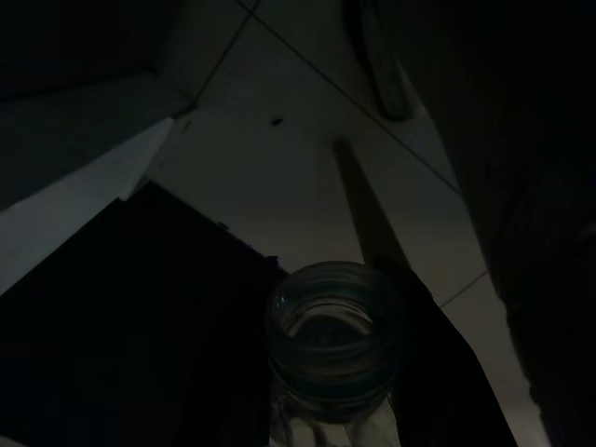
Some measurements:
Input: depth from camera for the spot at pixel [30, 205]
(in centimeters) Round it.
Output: About 25 centimeters
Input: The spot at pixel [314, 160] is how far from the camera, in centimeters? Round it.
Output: About 61 centimeters
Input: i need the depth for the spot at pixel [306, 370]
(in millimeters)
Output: About 74 millimeters
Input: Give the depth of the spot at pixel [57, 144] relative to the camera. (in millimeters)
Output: About 297 millimeters
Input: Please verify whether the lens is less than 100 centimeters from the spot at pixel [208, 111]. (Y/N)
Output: Y
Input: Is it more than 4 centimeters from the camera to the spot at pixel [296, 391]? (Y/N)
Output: Y
